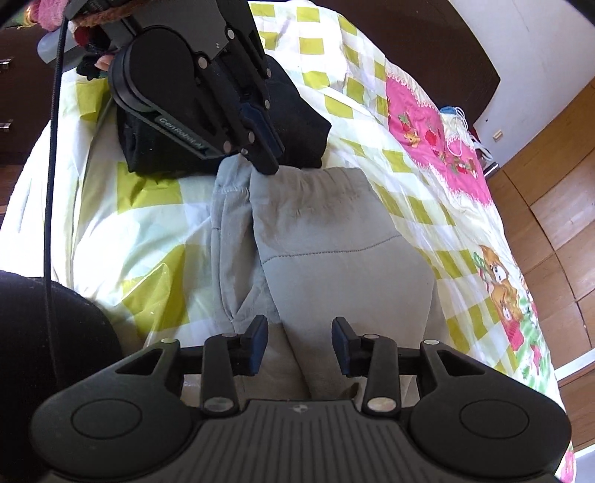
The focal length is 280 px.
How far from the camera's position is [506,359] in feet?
1.253

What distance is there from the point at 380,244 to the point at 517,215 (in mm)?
2267

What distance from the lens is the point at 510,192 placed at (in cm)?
177.4

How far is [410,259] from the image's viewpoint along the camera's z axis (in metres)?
0.248

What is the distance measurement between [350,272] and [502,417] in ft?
0.588

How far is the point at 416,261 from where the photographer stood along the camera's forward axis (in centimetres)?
24.9

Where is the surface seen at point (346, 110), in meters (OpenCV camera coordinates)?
(0.090, -0.281, 0.473)

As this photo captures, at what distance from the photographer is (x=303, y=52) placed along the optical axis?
0.499 m

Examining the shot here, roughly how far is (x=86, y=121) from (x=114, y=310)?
0.529 feet

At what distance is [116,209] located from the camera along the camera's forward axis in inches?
7.13

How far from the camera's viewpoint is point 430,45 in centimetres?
78.1

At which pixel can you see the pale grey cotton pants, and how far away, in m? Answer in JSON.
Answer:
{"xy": [335, 245], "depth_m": 0.230}

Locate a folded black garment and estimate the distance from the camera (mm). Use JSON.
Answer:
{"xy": [298, 123], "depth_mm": 299}

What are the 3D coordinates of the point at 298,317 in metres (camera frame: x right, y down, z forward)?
(-0.001, 0.040, 0.182)

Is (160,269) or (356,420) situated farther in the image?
(160,269)

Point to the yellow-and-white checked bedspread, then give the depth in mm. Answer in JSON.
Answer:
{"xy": [149, 238], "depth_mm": 181}

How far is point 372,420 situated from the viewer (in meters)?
0.050

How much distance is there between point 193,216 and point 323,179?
13.5 centimetres

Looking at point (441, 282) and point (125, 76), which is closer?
point (125, 76)

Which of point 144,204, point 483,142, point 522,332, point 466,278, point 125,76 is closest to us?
point 125,76
